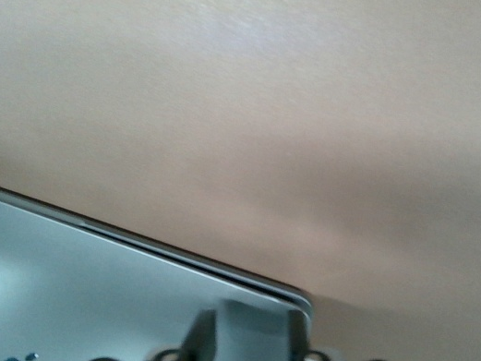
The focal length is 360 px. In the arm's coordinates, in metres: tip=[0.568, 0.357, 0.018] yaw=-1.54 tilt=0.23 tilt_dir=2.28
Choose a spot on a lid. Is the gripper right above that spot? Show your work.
Lid: pixel (89, 301)
Spot straight below the gripper: (257, 317)
Error right in the picture ≈ -0.092 m
Error up in the picture ≈ 0.000 m
Picture right, in the arm's axes = (cos(yaw), sin(yaw)) = (cos(-1.54), sin(-1.54)) = (0.031, -1.000)
Picture up, in the arm's axes = (-sin(yaw), cos(yaw)) = (1.000, 0.031)
Move = error right · picture right + error up · picture up = -0.092 · (0.031, -1.000) + 0.000 · (1.000, 0.031) = (-0.003, 0.092) m
Goal = tip + move = (0.568, 0.357) + (-0.003, 0.092) = (0.565, 0.449) m
Length of the move = √((-0.003)² + 0.092²) = 0.092 m
Lined up (within 0.02 m)? 0.092 ≥ 0.02, so no
